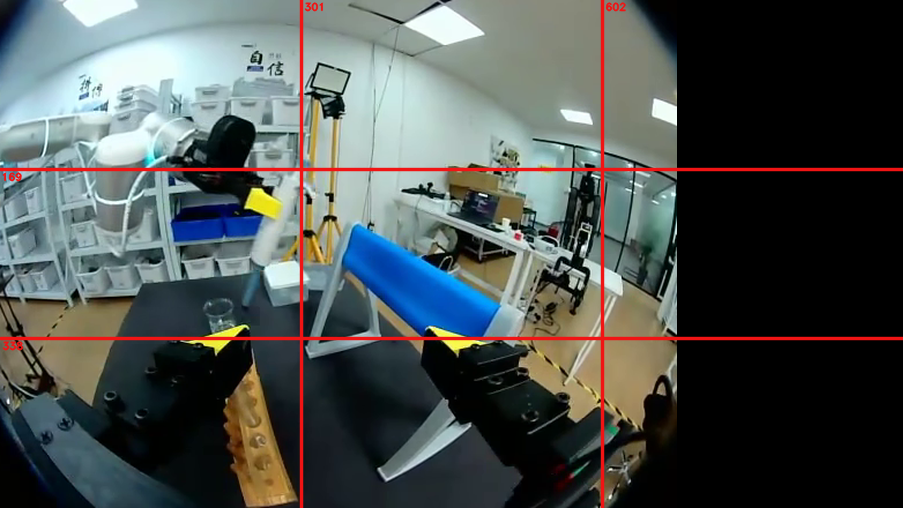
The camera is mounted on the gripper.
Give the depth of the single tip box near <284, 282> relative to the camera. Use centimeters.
roughly 61 cm
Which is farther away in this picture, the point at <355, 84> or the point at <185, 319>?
the point at <355, 84>
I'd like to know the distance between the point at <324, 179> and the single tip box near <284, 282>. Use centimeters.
roughly 194 cm
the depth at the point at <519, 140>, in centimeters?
roughly 353 cm
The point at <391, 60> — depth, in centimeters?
roughly 216 cm
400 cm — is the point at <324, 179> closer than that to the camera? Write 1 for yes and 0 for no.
1
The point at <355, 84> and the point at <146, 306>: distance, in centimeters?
roughly 265 cm
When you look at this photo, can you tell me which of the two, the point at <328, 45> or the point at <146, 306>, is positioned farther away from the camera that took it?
the point at <328, 45>
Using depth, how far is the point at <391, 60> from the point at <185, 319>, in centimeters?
roughly 312 cm
